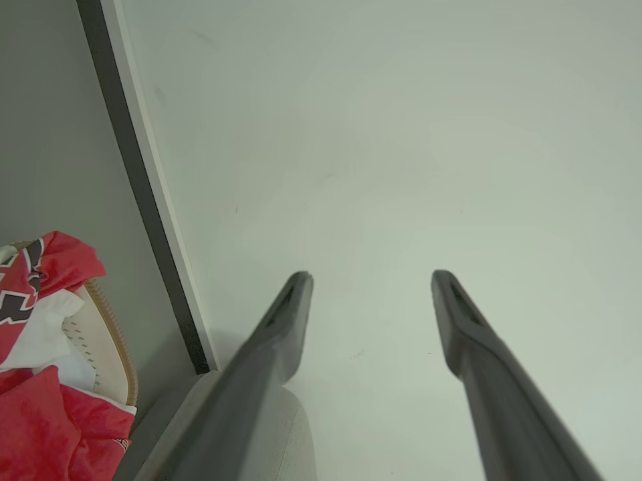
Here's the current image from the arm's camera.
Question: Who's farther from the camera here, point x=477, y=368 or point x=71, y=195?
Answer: Point x=71, y=195.

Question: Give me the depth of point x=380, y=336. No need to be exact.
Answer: 28 inches.

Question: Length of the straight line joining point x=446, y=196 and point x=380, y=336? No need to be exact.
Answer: 14 inches.

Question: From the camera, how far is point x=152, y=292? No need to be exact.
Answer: 29 inches.

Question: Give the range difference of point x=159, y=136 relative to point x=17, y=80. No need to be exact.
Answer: 6 inches.

